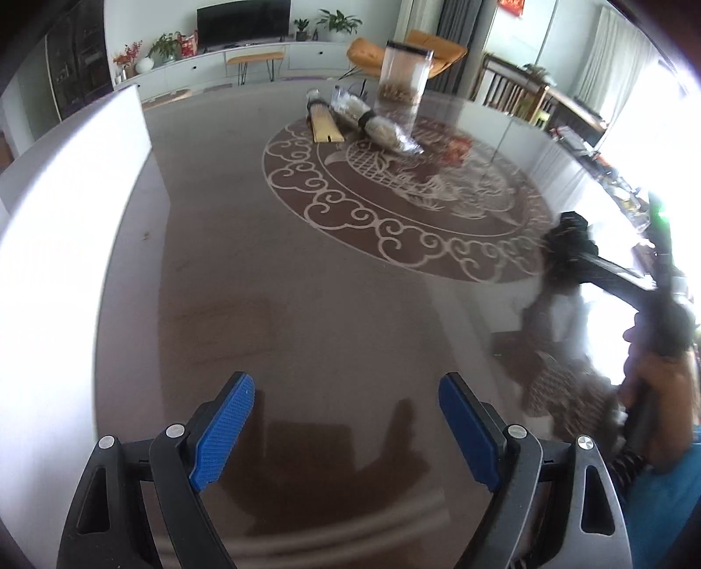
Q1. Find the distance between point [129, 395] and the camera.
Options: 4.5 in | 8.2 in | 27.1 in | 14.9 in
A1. 4.5 in

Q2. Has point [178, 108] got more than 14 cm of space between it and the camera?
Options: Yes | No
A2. Yes

